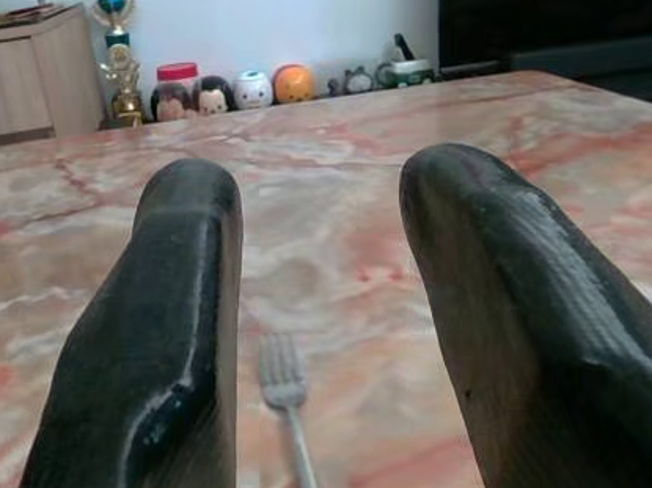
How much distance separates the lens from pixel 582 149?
2.230 feet

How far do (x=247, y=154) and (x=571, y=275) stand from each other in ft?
2.365

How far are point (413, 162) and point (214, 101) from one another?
1500 mm

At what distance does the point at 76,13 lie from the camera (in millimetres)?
1348

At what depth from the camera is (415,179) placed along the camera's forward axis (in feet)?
0.340

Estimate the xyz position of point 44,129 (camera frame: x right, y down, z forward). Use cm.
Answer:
(-47.8, -19.4, 101.9)

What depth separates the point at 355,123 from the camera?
0.858 meters

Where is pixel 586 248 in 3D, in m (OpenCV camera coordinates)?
(0.028, 0.000, 0.072)

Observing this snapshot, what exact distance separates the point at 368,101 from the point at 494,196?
35.66 inches

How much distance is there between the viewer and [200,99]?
60.04 inches

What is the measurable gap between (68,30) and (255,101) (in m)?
0.498

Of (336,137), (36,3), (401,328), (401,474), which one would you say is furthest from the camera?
(36,3)

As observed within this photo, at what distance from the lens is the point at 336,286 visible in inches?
17.92

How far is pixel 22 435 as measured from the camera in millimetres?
333

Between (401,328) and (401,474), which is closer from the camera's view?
(401,474)

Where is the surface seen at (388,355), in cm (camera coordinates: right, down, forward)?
(3.5, 6.4, 37.7)

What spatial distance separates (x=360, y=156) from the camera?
2.375 feet

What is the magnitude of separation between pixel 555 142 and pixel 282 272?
38.6cm

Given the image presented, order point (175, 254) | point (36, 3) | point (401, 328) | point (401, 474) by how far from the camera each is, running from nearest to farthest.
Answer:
point (175, 254), point (401, 474), point (401, 328), point (36, 3)

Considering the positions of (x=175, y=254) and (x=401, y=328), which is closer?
(x=175, y=254)

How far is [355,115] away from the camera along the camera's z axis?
892 millimetres

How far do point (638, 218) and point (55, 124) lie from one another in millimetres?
883
